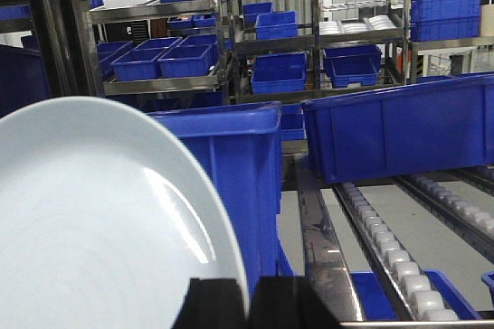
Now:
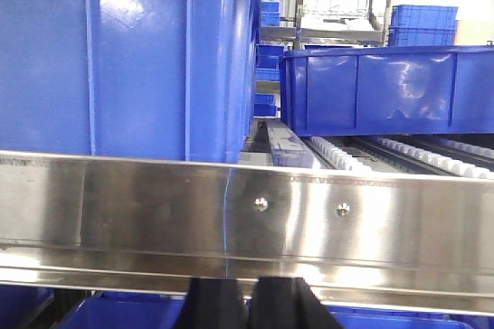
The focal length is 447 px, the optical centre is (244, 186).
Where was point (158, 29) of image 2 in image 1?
hidden
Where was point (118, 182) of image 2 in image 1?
out of view
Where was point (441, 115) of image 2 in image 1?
[474, 148]
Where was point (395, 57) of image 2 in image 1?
[420, 96]
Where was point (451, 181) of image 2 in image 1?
[491, 328]
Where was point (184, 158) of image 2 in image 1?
hidden
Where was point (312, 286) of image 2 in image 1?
out of view
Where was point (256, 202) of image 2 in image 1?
out of view
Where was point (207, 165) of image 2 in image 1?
out of view
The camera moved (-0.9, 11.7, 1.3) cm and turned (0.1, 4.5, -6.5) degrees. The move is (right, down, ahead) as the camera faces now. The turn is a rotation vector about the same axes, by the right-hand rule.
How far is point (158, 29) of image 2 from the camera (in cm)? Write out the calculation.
In image 1: hidden, so can't triangulate
Depth ~ 30.2 cm
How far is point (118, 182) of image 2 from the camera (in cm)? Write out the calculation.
In image 1: out of view, so can't triangulate
Depth ~ 30.9 cm
